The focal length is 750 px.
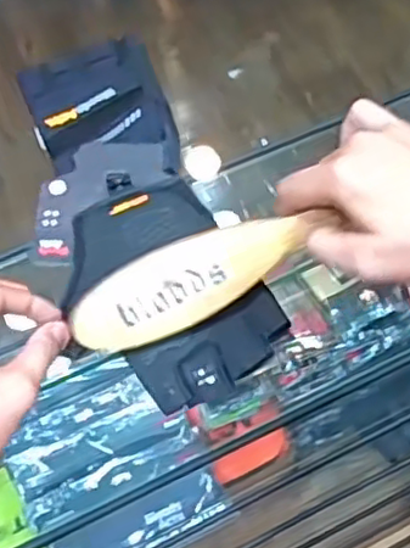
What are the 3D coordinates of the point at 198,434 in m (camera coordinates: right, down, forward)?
(-0.008, 0.237, 1.102)

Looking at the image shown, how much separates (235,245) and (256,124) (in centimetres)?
165.9

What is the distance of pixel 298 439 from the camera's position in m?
1.21

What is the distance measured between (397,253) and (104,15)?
250.8 centimetres

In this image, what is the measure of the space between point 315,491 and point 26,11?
172.2 cm

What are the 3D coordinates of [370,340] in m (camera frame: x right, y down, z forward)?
(0.250, 0.101, 1.106)

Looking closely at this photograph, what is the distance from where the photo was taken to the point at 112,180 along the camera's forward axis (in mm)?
544

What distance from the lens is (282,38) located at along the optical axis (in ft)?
7.98

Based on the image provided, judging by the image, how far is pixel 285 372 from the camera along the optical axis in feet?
3.30

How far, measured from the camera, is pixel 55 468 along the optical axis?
1.09m

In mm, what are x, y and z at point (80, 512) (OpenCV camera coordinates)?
(-172, 333, 1053)

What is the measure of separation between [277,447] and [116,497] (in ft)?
0.99

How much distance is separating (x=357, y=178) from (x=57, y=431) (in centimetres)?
81.1

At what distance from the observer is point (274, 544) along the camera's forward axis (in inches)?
56.97

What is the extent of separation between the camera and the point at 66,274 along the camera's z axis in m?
0.52

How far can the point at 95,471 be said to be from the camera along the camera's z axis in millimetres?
1074

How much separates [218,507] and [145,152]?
0.66m

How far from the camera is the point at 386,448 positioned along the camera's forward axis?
59.78 inches
